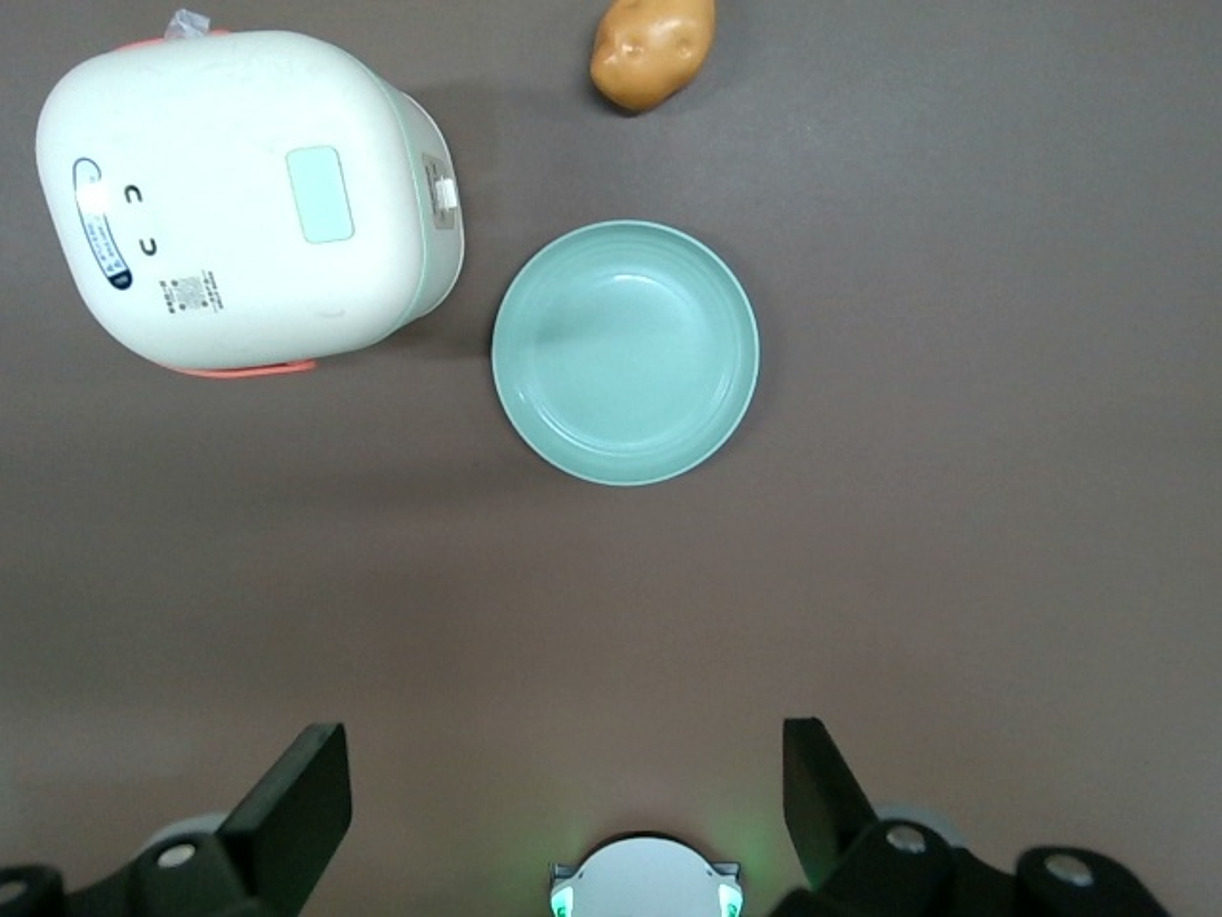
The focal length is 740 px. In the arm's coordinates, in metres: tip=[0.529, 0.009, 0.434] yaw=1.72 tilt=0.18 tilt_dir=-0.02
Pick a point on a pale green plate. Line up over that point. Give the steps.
Pale green plate: pixel (627, 352)
Where the gripper would land: (624, 357)
Offset right in the image ≈ 0.002 m
Offset up in the image ≈ 0.004 m
Image right, in the arm's axes = (cos(yaw), sin(yaw)) = (cos(1.72), sin(1.72)) = (-0.149, 0.989)
Image up, in the arm's axes = (-sin(yaw), cos(yaw)) = (-0.989, -0.149)
Move = offset right · image right + offset up · image up = 0.002 · (-0.149, 0.989) + 0.004 · (-0.989, -0.149) = (-0.004, 0.001) m
Goal = tip + move = (0.529, 0.009) + (-0.004, 0.001) = (0.525, 0.010) m
Length of the move = √((-0.004)² + 0.001²) = 0.004 m
Lined up before moving (within 0.02 m)? 0.004 < 0.02, so yes
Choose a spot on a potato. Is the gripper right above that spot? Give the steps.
Potato: pixel (650, 50)
Where the gripper would land: (624, 357)
Offset right in the image ≈ 0.021 m
Offset up in the image ≈ 0.202 m
Image right, in the arm's axes = (cos(yaw), sin(yaw)) = (cos(1.72), sin(1.72)) = (-0.149, 0.989)
Image up, in the arm's axes = (-sin(yaw), cos(yaw)) = (-0.989, -0.149)
Move = offset right · image right + offset up · image up = 0.021 · (-0.149, 0.989) + 0.202 · (-0.989, -0.149) = (-0.203, -0.009) m
Goal = tip + move = (0.529, 0.009) + (-0.203, -0.009) = (0.326, 0.000) m
Length of the move = √((-0.203)² + (-0.009)²) = 0.203 m
Lined up (within 0.02 m)? 0.203 ≥ 0.02, so no
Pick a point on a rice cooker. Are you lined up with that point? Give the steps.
Rice cooker: pixel (241, 201)
Where the gripper would land: (624, 357)
Offset right in the image ≈ -0.184 m
Offset up in the image ≈ 0.114 m
Image right, in the arm's axes = (cos(yaw), sin(yaw)) = (cos(1.72), sin(1.72)) = (-0.149, 0.989)
Image up, in the arm's axes = (-sin(yaw), cos(yaw)) = (-0.989, -0.149)
Move = offset right · image right + offset up · image up = -0.184 · (-0.149, 0.989) + 0.114 · (-0.989, -0.149) = (-0.085, -0.199) m
Goal = tip + move = (0.529, 0.009) + (-0.085, -0.199) = (0.444, -0.190) m
Length of the move = √((-0.085)² + (-0.199)²) = 0.216 m
Lined up (within 0.02 m)? 0.216 ≥ 0.02, so no
